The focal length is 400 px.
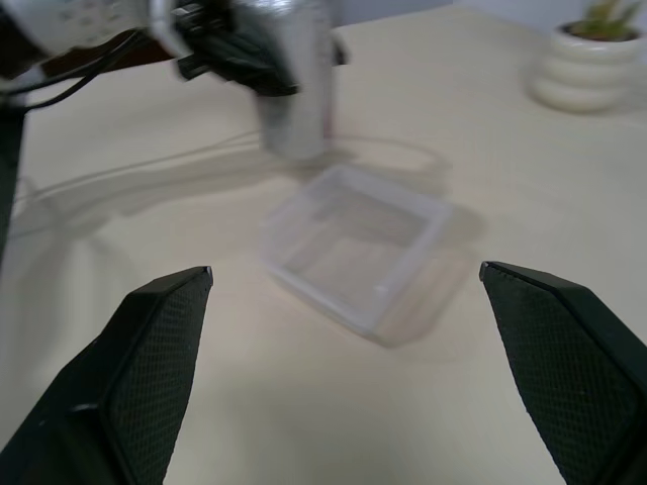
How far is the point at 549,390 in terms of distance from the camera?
0.073 m

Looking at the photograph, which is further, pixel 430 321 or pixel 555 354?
pixel 430 321

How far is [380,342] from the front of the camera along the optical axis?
0.860 ft

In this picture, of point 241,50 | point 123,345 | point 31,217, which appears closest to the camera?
point 123,345

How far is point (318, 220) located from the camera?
34.9cm

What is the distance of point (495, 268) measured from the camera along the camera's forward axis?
0.097m

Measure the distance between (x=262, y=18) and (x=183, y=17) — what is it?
1.98 inches

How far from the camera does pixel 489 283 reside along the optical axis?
100 mm

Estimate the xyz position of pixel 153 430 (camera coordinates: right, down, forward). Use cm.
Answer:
(-2.7, 3.2, 6.6)

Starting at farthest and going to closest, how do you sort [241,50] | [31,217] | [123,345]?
[31,217] > [241,50] > [123,345]

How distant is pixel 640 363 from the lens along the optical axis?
0.059m

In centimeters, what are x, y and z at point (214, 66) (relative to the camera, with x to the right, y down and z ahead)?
(-6.5, -11.2, 25.6)

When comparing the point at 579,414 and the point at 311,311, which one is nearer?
the point at 579,414

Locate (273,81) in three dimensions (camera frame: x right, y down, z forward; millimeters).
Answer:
(-28, -103, 259)

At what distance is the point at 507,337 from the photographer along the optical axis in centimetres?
9.1

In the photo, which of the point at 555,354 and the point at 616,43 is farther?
the point at 616,43

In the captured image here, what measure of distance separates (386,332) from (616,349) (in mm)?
211

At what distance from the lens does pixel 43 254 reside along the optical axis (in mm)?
338

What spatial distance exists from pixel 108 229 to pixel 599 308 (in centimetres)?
37.3

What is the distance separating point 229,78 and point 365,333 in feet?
0.629

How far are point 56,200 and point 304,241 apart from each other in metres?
0.256

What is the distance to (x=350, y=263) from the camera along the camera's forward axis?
314 millimetres
